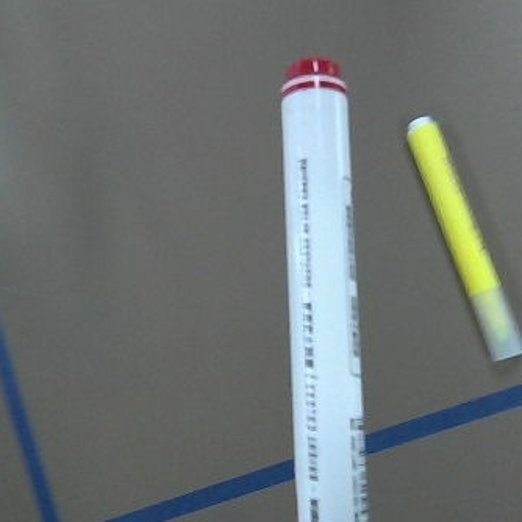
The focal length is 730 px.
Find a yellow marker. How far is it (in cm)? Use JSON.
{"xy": [504, 338], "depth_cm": 36.2}
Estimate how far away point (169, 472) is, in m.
0.383
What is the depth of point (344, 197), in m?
0.155
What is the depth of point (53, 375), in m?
0.400
